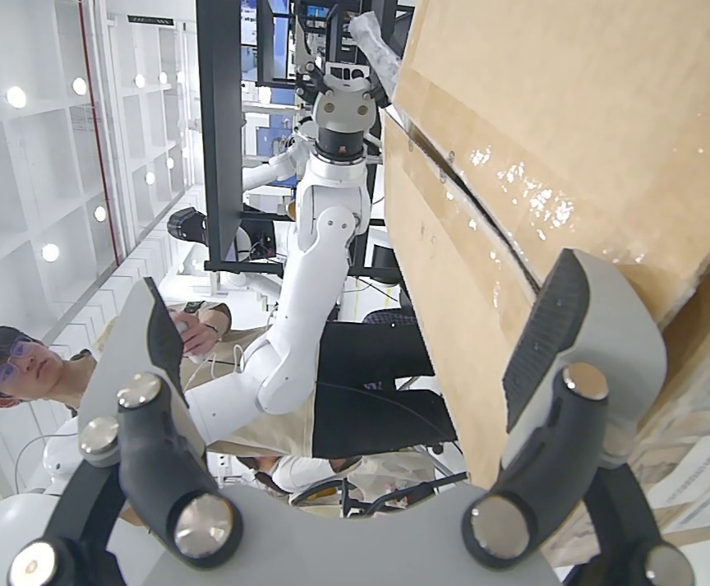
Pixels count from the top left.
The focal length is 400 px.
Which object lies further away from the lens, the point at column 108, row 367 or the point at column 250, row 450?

the point at column 250, row 450

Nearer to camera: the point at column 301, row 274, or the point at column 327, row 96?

the point at column 327, row 96

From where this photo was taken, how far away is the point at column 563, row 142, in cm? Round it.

approximately 12 centimeters

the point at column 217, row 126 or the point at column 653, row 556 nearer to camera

the point at column 653, row 556

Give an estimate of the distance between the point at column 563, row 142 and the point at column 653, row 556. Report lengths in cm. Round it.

approximately 11 centimeters

